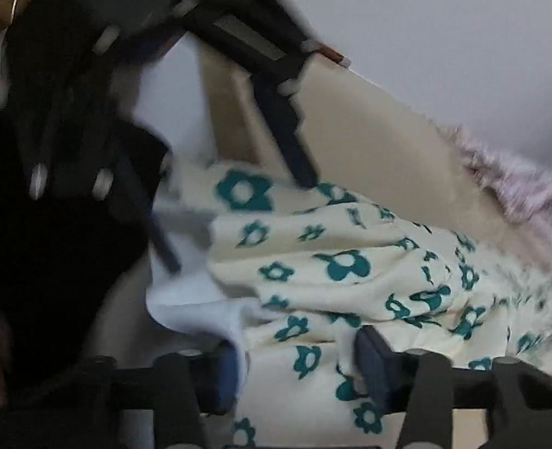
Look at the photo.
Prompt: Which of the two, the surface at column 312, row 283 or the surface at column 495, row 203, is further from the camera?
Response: the surface at column 495, row 203

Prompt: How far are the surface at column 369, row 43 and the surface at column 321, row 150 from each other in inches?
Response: about 13.6 inches

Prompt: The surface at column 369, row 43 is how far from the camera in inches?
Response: about 22.6 inches

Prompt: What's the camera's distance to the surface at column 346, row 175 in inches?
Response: about 12.6 inches

